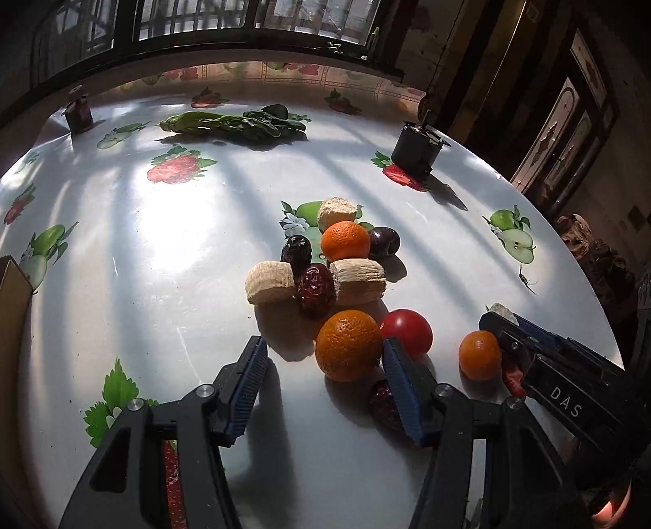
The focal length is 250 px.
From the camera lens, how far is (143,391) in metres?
0.09

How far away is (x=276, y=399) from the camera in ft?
0.36

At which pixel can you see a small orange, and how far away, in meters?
(480, 355), 0.123 meters

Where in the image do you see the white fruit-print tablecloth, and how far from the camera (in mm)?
(171, 253), 147 mm

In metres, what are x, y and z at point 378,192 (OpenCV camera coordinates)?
(0.055, -0.075, 0.251)

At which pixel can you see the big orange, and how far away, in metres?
(349, 345), 0.102 metres

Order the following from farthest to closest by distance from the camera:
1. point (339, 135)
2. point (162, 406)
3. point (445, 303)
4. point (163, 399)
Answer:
point (339, 135) > point (445, 303) > point (163, 399) > point (162, 406)

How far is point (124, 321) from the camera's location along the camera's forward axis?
10.9 centimetres

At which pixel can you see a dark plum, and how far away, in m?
(384, 241), 0.175 m

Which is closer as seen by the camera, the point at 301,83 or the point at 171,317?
the point at 171,317

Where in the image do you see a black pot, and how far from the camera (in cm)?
(416, 153), 28.7 cm

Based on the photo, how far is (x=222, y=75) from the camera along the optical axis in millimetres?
367

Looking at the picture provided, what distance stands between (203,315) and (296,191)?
0.14 m

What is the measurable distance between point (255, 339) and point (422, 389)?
0.08 m

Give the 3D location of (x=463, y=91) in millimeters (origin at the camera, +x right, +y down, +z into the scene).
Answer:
(694, -887, 908)

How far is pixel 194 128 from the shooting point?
0.847 feet

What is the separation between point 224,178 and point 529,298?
1.110 ft

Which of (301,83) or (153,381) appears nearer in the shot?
(153,381)

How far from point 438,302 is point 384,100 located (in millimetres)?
506

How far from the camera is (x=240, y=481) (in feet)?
0.25

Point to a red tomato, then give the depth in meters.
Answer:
(408, 331), 0.124 meters

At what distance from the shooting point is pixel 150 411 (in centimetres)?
6.1

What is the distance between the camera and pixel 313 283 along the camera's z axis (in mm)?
136
